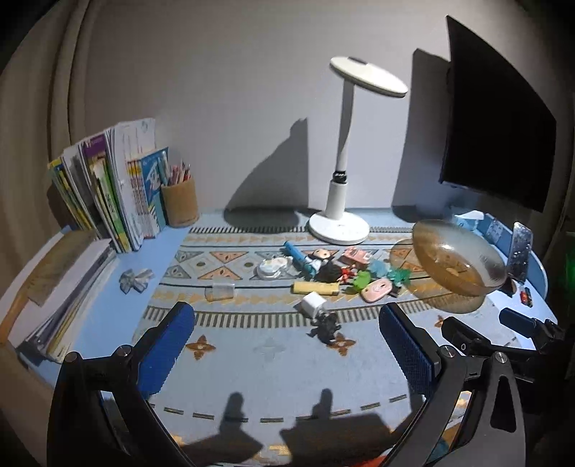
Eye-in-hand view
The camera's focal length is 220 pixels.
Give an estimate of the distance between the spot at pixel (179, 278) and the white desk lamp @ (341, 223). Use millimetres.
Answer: 407
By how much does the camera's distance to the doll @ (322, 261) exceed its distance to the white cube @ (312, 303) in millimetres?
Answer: 85
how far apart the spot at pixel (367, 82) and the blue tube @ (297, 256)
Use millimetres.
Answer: 345
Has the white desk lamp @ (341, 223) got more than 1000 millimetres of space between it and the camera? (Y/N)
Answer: N
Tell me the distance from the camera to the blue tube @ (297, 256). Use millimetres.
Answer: 429
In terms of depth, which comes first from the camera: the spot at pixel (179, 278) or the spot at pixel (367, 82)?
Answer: spot at pixel (367, 82)
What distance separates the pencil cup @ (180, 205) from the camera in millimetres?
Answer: 522
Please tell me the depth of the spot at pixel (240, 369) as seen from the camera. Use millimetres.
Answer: 247
